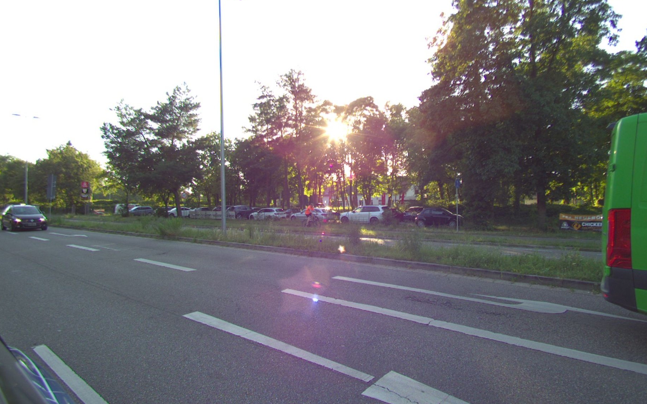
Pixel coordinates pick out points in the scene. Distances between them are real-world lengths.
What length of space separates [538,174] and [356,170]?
27.0 metres

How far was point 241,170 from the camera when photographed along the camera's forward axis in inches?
2264

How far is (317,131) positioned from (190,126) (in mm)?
18089

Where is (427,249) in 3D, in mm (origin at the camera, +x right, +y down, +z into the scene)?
(2529, 1115, 8634)

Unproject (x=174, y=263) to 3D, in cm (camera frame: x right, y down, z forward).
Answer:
(-381, 153, 907)

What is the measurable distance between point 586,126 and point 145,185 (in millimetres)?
37843

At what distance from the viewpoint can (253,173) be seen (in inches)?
2258

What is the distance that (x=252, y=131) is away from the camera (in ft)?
185

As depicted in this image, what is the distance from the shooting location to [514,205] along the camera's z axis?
33615 millimetres

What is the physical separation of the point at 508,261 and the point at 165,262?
8.12 metres

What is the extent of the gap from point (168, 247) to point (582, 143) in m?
21.7

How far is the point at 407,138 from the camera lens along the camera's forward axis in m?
41.9

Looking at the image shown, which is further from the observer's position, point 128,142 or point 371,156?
point 371,156

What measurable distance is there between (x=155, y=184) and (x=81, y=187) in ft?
89.9

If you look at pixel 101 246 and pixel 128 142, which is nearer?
pixel 101 246

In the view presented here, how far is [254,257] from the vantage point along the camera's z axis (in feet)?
32.8

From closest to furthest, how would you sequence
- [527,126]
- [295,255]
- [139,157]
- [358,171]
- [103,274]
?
[103,274] < [295,255] < [527,126] < [139,157] < [358,171]

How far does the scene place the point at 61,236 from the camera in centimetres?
1808

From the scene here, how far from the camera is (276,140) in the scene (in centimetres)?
5016

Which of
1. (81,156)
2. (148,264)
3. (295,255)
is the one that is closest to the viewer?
(148,264)

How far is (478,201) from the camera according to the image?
24232 mm

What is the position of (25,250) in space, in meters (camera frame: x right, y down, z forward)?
(-10.65, 1.67, 12.61)

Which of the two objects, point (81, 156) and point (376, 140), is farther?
point (81, 156)
